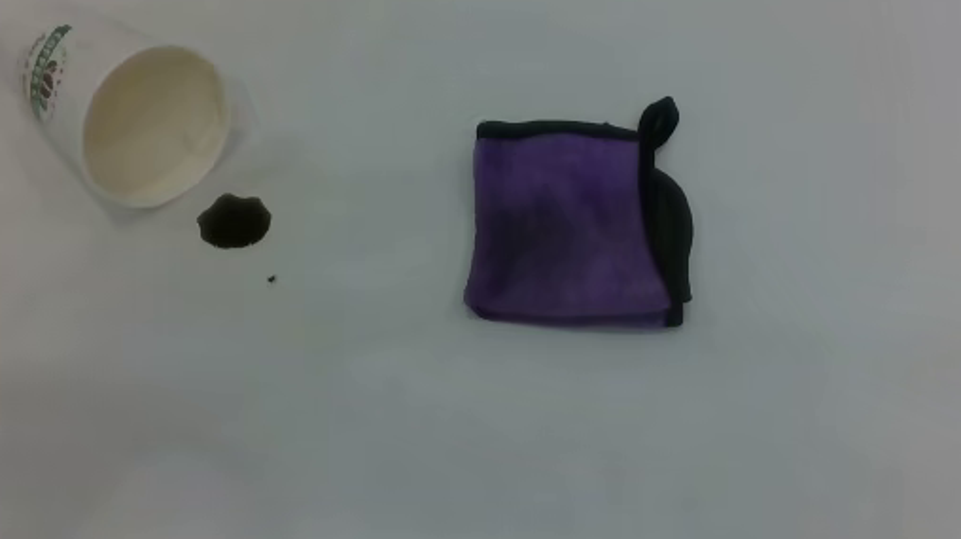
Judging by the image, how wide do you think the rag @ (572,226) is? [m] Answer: About 0.109 m.
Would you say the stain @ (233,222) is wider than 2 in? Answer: No.
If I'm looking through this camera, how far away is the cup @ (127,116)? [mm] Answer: About 620 mm.
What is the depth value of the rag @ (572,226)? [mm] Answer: About 585 mm.
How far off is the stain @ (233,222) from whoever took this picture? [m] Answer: About 0.610 m.
